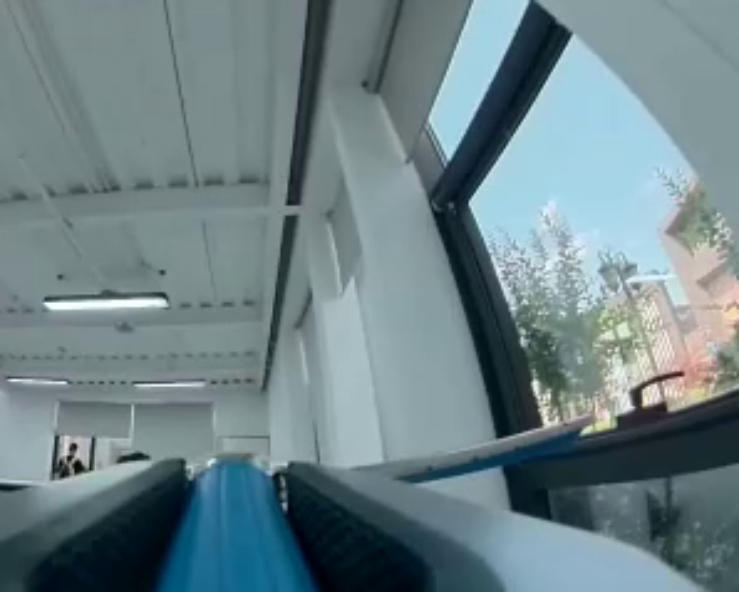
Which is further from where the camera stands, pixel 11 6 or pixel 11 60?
pixel 11 60

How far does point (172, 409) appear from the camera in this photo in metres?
4.524

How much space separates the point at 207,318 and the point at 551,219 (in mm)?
3479

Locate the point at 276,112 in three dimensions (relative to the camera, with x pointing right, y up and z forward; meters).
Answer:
(-0.409, 0.895, 1.665)

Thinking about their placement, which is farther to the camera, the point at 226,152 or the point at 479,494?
the point at 226,152

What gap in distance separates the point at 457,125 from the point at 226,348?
12.409 ft

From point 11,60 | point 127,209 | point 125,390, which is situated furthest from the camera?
point 125,390

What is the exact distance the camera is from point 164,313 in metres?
3.466

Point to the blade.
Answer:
(502, 459)

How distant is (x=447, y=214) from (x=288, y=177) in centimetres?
120.2

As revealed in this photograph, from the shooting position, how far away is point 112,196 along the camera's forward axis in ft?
6.565

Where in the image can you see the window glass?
(603, 281)

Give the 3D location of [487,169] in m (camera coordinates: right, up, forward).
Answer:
(0.354, 0.359, 1.103)

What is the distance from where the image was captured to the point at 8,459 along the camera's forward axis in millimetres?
2995

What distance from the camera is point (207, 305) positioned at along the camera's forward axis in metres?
3.715

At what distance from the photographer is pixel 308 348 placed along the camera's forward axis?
134.66 inches

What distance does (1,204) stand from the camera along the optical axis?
5.675 feet

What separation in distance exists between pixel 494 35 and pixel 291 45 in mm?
871

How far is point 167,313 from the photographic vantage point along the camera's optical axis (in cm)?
347.8
